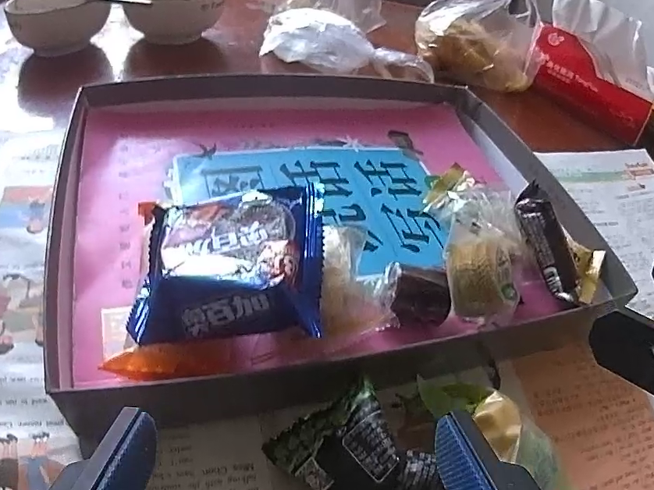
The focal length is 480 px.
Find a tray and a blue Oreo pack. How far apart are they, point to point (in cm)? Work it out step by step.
Tray: pixel (125, 130), depth ≈ 29.1 cm
Blue Oreo pack: pixel (233, 264), depth ≈ 16.9 cm
Gap in the image plane ≈ 13.3 cm
Depth gap = 29.1 - 16.9 = 12.2 cm
Total distance = √(gap in the image plane² + depth gap²) = √(13.3² + 12.2²) = 18.0 cm
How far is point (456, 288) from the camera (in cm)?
20.6
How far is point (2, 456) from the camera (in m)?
0.162
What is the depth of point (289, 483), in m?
0.181
